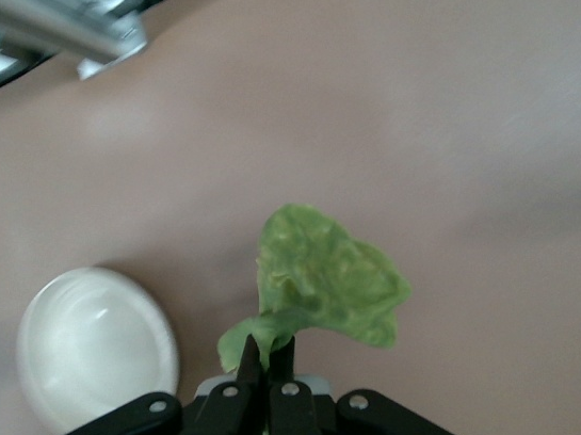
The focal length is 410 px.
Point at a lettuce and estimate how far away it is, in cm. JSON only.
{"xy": [324, 279], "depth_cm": 16.5}
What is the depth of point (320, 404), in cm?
11.7
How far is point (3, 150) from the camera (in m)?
0.505
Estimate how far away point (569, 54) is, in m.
0.342
